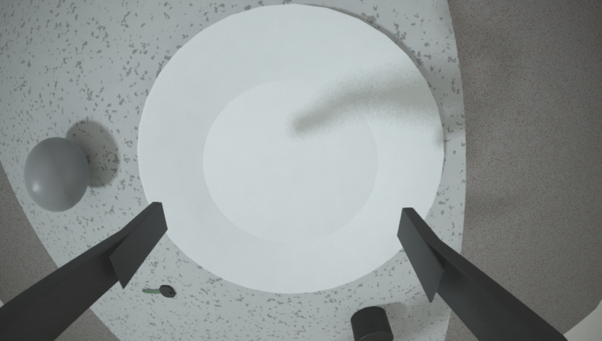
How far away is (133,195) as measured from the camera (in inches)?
8.76

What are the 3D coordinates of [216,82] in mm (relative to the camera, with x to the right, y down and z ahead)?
(-59, -62, 179)

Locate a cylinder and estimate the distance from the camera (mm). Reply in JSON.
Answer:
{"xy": [371, 325], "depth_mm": 263}

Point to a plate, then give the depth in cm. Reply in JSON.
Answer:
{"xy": [289, 148], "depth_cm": 20.6}

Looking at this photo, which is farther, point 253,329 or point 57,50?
point 253,329

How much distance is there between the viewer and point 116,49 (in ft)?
0.56

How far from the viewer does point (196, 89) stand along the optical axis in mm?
179

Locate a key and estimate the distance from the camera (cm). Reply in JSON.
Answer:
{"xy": [162, 290], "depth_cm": 26.7}

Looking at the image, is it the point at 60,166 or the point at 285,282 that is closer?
the point at 60,166

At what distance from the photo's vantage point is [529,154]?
1.18m

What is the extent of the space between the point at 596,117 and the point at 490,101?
117.1cm

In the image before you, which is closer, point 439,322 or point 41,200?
point 41,200

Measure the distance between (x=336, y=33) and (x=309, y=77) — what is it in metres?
0.04

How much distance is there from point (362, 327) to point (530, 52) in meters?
1.52

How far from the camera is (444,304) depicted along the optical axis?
0.30 m

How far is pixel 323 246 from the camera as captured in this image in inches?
9.46

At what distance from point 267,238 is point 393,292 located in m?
0.16

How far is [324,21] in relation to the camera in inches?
6.28

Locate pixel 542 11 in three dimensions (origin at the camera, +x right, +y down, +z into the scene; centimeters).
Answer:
(127.4, -84.0, 86.6)

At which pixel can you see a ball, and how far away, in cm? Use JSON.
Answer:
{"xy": [56, 174], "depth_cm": 15.5}

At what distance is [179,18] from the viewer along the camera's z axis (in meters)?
0.17
